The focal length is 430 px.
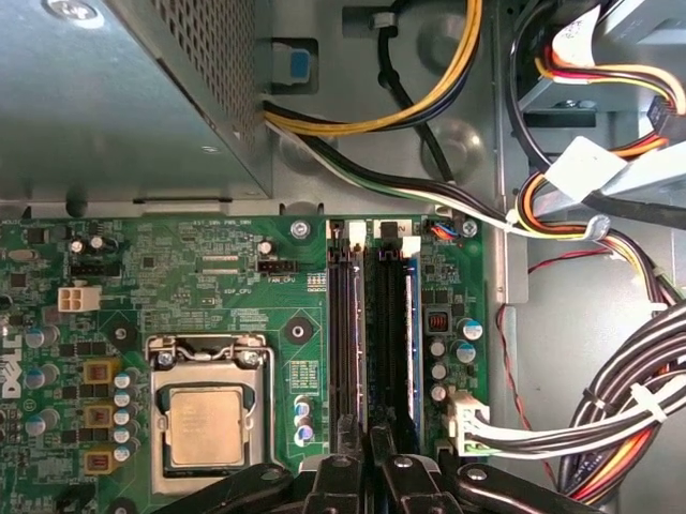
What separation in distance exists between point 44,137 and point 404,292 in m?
0.125

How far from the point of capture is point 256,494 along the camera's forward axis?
3.76 inches

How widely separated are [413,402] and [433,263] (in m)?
0.058

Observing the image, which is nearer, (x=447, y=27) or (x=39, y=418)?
(x=39, y=418)

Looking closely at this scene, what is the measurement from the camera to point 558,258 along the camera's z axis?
7.68 inches

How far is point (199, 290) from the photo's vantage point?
18.0cm

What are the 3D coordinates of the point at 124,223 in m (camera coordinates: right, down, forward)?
(-0.093, -0.017, 0.181)

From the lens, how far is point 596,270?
0.651ft

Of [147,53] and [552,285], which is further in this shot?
[552,285]

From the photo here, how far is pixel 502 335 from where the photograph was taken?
0.615 feet

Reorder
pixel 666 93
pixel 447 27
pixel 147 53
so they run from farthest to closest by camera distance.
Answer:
pixel 447 27
pixel 666 93
pixel 147 53

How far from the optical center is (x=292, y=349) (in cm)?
18.0

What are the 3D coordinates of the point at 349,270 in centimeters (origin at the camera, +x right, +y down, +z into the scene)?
(0.3, 0.3, 17.1)

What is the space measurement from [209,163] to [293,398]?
10.3 centimetres

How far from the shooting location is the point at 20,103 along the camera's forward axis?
8.3 cm

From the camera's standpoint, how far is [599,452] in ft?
0.434

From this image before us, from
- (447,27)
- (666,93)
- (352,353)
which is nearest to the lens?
(666,93)

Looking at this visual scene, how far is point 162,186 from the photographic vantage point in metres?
0.163

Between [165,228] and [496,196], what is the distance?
147 millimetres

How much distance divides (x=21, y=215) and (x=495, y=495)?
211mm

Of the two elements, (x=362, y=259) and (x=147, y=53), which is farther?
(x=362, y=259)

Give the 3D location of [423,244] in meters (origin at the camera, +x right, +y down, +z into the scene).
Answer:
(0.034, -0.008, 0.177)

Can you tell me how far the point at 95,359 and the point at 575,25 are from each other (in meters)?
0.213
